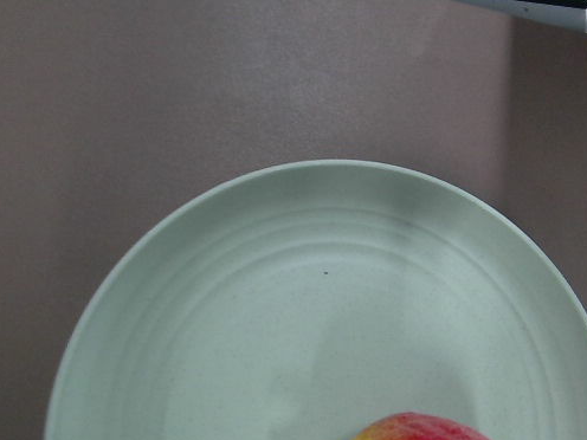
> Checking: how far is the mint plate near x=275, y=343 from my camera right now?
23.8 centimeters.
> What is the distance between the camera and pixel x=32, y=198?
23.7 centimeters.
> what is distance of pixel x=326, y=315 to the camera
24.3 centimeters.
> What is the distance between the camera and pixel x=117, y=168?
24.4 centimeters.
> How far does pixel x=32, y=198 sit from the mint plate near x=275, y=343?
12.2 centimeters.
